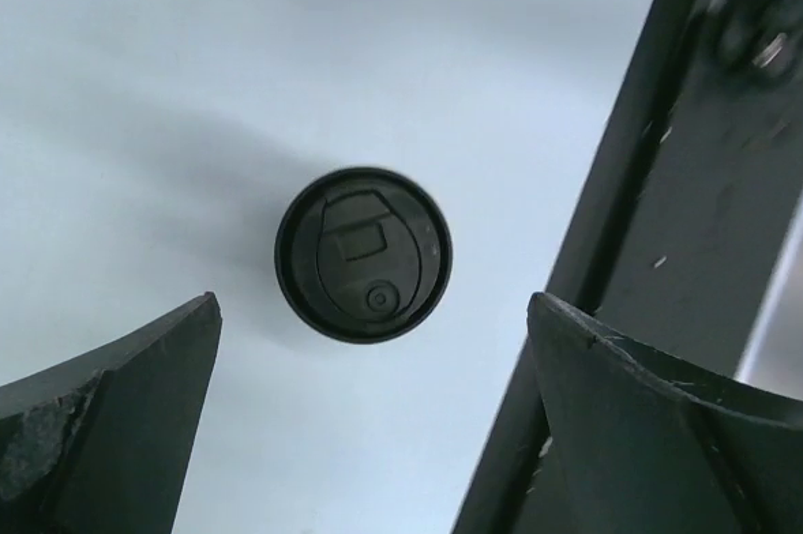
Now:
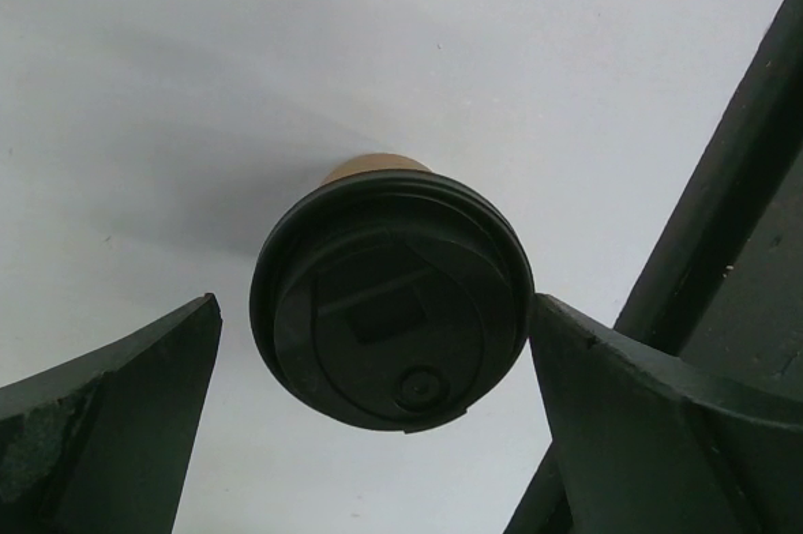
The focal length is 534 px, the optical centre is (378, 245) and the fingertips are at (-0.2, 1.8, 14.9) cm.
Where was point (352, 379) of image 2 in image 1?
[337, 286]
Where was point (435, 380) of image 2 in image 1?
[390, 294]
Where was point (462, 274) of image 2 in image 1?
[410, 218]
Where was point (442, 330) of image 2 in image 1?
[396, 256]
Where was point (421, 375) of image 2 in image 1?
[382, 289]
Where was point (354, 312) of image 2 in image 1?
[344, 237]
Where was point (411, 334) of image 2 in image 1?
[377, 257]
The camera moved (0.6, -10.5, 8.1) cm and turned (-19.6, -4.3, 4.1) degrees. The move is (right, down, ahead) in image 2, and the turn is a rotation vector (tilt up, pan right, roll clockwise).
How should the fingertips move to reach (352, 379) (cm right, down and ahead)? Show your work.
Same point in image 1: (337, 286)
Lens distortion: small
Without the rotation = (337, 286) rotated by (19.6, 4.3, -4.1) degrees = (373, 102)
Disparity in y = 102 - 379 = -277 px
Pixels from centre = 102 - 245 = -143 px
Depth = (focal length · move down - pixels from centre · move ahead) / disparity = (534 · (-10.5) - (-143) · 8.1) / (-277) = (-5607 - (-1158.3)) / (-277) = -4448.7 / (-277) = 16.1 cm
Right of the camera = (x - centre x) · depth / focal length = (352 - 378) · 16.1 / 534 = -0.8 cm
Down from the camera = (y - centre y) · depth / focal length = (379 - 245) · 16.1 / 534 = 4.0 cm
Offset = (right, down, depth) - fingertips = (-0.8, 4.0, 16.1) - (-0.2, 1.8, 14.9) = (-0.6, 2.2, 1.2) cm
Is that point where the fingertips would close? no
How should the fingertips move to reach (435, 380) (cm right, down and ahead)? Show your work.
Same point in image 1: (390, 294)
Lens distortion: small
Without the rotation = (390, 294) rotated by (19.6, 4.3, -4.1) degrees = (428, 106)
Disparity in y = 106 - 380 = -274 px
Pixels from centre = 106 - 245 = -139 px
Depth = (focal length · move down - pixels from centre · move ahead) / disparity = (534 · (-10.5) - (-139) · 8.1) / (-274) = (-5607 - (-1125.9)) / (-274) = -4481.1 / (-274) = 16.4 cm
Right of the camera = (x - centre x) · depth / focal length = (435 - 378) · 16.4 / 534 = 1.8 cm
Down from the camera = (y - centre y) · depth / focal length = (380 - 245) · 16.4 / 534 = 4.1 cm
Offset = (right, down, depth) - fingertips = (1.8, 4.1, 16.4) - (-0.2, 1.8, 14.9) = (2.0, 2.3, 1.5) cm
Is that point where the fingertips would close? no
